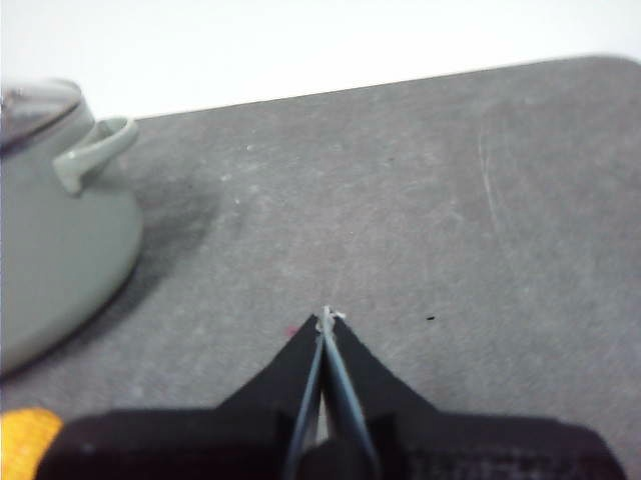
When you look at this picture and think about how far things are from the camera, which would you say is nearer, pixel <182, 315> or the yellow-orange plastic corn cob at <29, 442>?
The yellow-orange plastic corn cob at <29, 442> is closer to the camera.
When you look at this picture and think about how far things are from the camera, which would you say is nearer, pixel <444, 168> or pixel <566, 293>?
Pixel <566, 293> is closer to the camera.
When you look at this picture and think about how far things are from the camera, which would you say is nearer, pixel <402, 113> or pixel <92, 215>?
Pixel <92, 215> is closer to the camera.
Need depth of pixel <420, 48> from the camera. No need to be exact.
The depth is 67 cm.
I'd like the distance from the camera to pixel <23, 66>. No need to be exact.
It's about 71 cm away.
